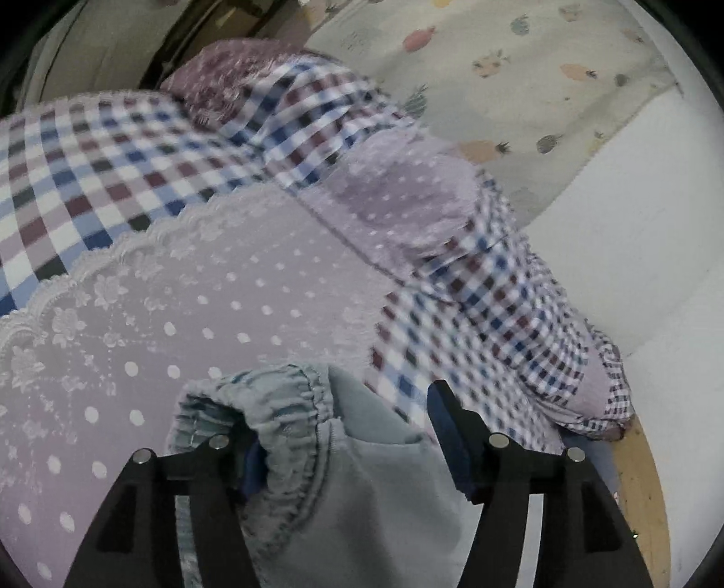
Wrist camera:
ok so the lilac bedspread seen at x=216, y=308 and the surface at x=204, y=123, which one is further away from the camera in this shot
the surface at x=204, y=123
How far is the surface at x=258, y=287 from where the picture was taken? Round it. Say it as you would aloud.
twenty-four centimetres
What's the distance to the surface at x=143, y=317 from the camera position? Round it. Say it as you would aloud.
fourteen centimetres
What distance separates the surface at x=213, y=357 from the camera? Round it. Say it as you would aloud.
seventeen centimetres
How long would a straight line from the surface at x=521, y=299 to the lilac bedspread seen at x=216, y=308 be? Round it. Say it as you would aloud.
fifty-seven centimetres
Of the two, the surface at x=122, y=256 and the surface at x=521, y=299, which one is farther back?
the surface at x=521, y=299
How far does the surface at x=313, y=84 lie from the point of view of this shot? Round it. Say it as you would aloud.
thirty-six centimetres
